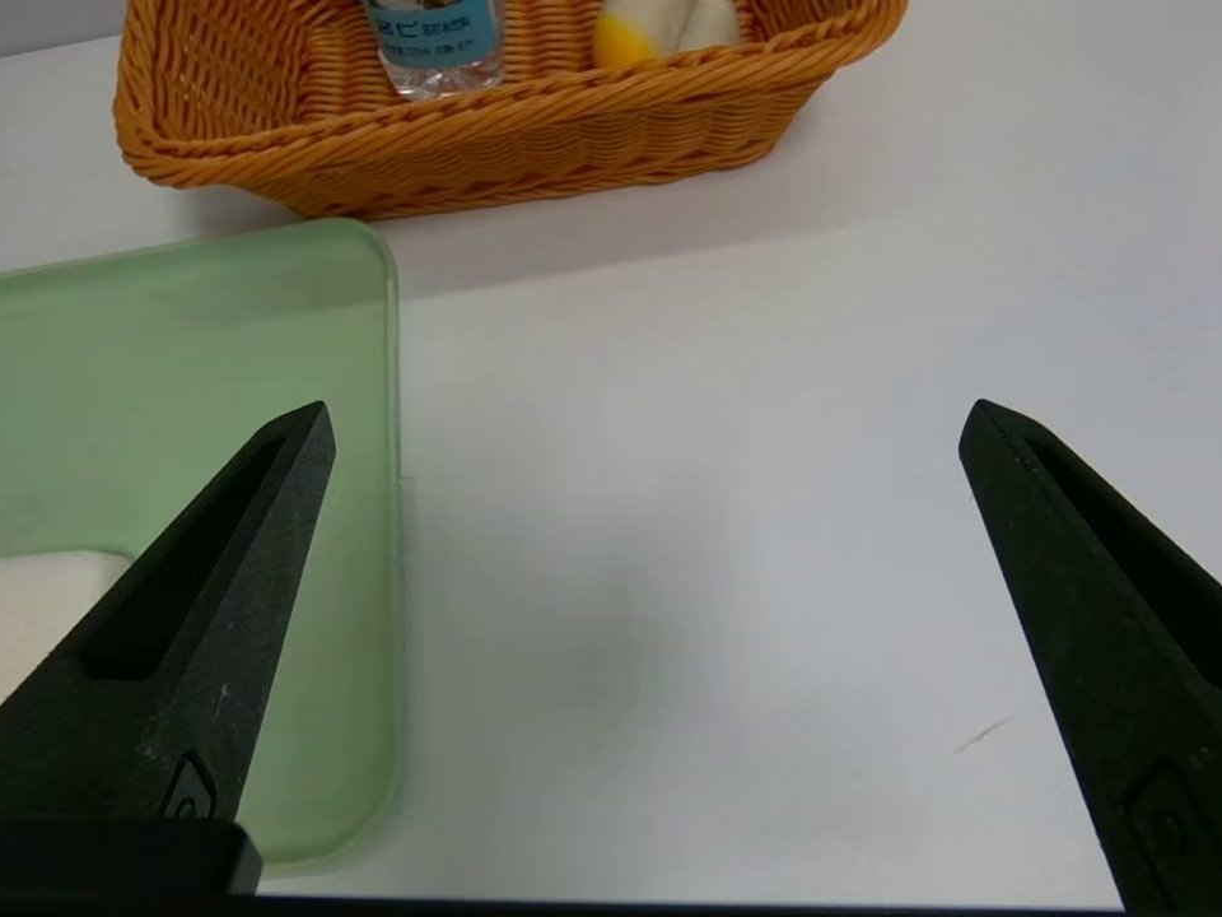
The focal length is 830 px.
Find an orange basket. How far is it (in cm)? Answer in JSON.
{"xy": [257, 106], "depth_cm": 38.4}
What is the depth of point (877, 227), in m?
0.353
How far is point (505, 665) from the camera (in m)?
0.302
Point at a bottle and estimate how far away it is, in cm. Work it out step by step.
Position in the image: (449, 68)
Opposite edges: (379, 49), (502, 49)
Apparent size = 502 - 379 = 123 px
Real size ≈ 5.5 cm
Distance = focal length * real size / apparent size = 830 * 5.5 / 123 = 37.1 cm
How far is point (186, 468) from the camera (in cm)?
35.0
